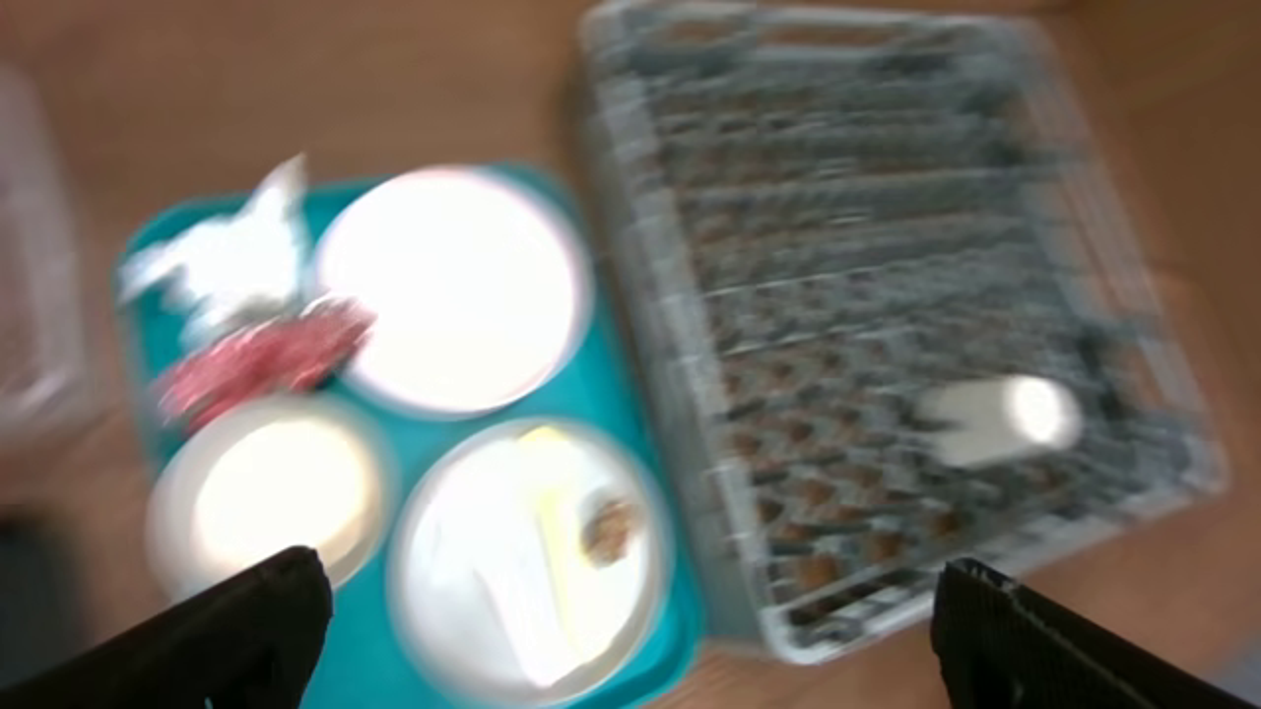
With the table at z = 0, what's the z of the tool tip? The drop is 37.6 cm.
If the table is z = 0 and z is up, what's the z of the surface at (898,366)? Its height is 1.5 cm.
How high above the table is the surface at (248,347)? Its height is 7.8 cm.
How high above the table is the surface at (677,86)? Its height is 2.3 cm.
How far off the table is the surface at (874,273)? Its height is 1.7 cm.
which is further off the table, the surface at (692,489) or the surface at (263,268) The surface at (692,489) is higher.
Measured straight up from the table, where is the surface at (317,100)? It's 0.0 cm up.
